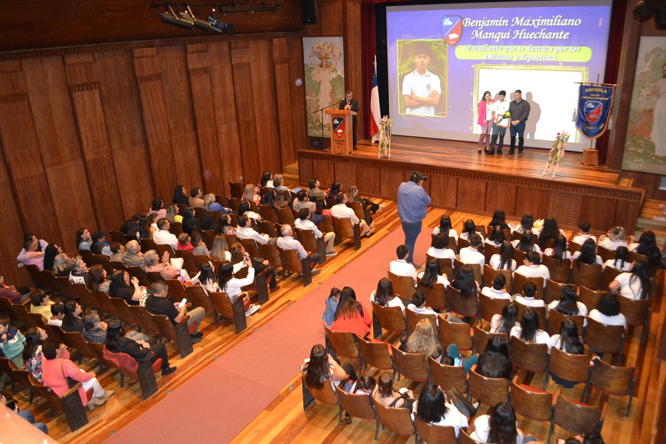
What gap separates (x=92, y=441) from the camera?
514cm

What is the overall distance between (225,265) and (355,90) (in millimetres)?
7724

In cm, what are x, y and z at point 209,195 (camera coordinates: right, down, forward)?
(-226, -48, 945)

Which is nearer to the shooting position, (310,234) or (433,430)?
(433,430)

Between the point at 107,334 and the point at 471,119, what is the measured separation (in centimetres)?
942

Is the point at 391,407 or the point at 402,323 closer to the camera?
the point at 391,407

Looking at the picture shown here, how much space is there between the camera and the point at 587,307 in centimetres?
613

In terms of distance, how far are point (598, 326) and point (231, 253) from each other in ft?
15.4

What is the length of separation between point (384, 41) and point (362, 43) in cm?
55

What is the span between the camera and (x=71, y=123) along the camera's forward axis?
9.00 metres

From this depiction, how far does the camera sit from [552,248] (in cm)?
712

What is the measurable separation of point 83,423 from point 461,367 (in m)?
3.87

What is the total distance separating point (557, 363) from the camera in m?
5.05

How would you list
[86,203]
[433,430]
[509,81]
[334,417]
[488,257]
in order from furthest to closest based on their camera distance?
[509,81] → [86,203] → [488,257] → [334,417] → [433,430]

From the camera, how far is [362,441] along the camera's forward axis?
4891mm

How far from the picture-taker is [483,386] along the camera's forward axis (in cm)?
472

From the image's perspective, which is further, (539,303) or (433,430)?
(539,303)

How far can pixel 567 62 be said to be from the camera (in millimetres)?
10516

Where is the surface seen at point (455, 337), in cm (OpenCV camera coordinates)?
(133, 124, 557)

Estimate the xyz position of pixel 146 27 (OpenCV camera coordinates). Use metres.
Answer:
(-3.46, -3.59, 9.55)

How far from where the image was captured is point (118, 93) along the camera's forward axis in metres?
9.66

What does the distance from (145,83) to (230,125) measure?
238 centimetres

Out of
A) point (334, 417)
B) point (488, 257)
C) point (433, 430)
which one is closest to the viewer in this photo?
point (433, 430)
